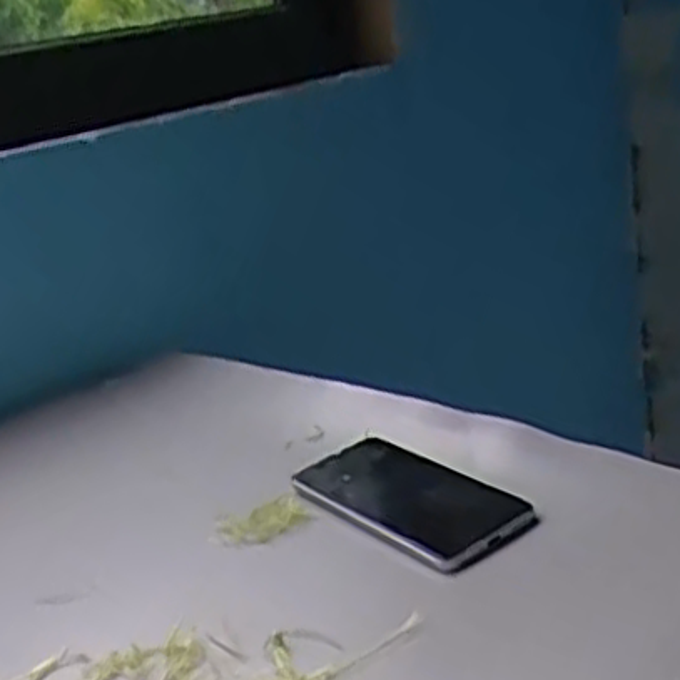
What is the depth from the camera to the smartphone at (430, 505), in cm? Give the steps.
Edge pixels: (292, 477), (537, 521)
Physical size across the line of sight ≈ 15.4 cm
Size in pixels = √((537 − 292)² + (521 − 477)²) = 249 px
Focal length ≈ 1030 px
Distance = focal length × physical size / size in pixels = 1030 × 15.4 / 249 = 63.7 cm
